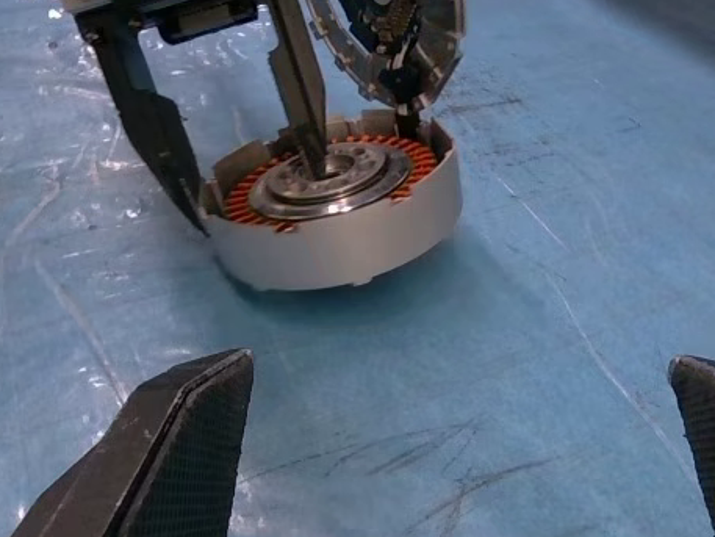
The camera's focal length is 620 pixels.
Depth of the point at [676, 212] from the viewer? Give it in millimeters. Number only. 284
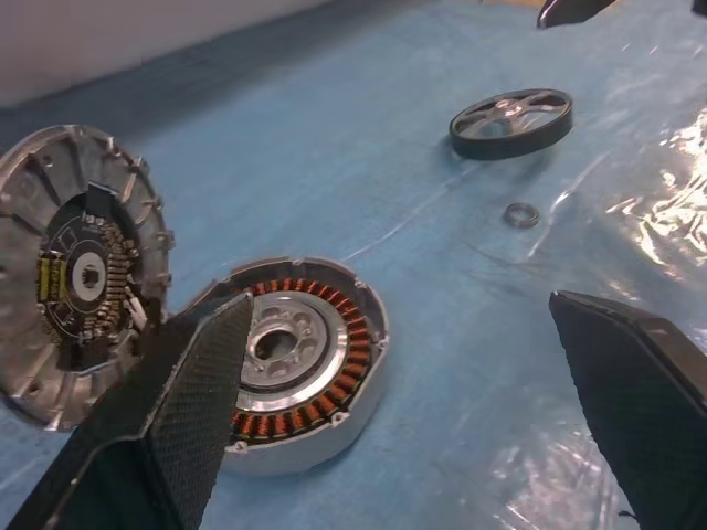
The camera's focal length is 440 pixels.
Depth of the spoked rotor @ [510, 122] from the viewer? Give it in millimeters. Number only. 310
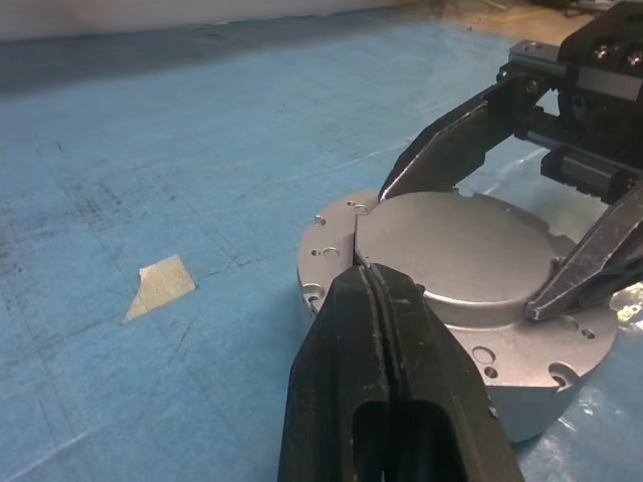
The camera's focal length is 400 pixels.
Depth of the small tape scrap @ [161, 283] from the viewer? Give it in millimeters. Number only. 164
